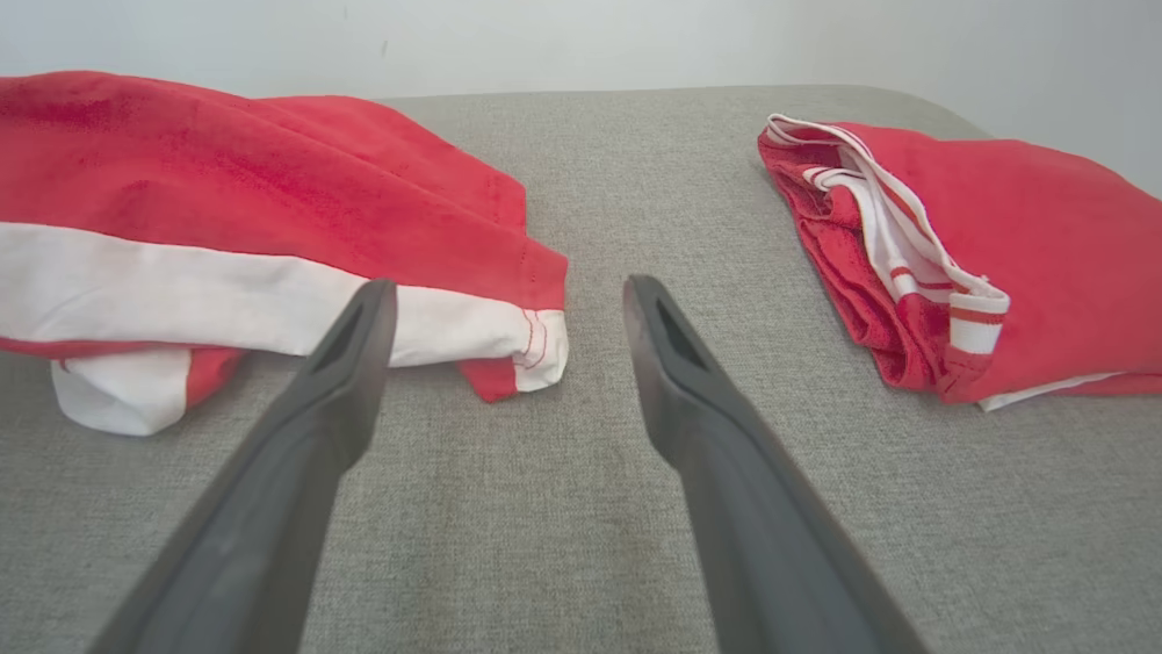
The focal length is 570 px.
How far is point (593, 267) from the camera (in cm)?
24.8
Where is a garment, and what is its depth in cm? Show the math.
Pixel: (124, 225)
Edges: (156, 428), (186, 86)
Size in pixels = sqrt((186 - 156)**2 + (428 - 86)**2) = 343 px
Actual size ~ 11.7 cm
Distance = focal length * actual size / size in pixels = 570 * 11.7 / 343 = 19.4 cm
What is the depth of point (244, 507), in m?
0.065
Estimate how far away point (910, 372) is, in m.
0.192
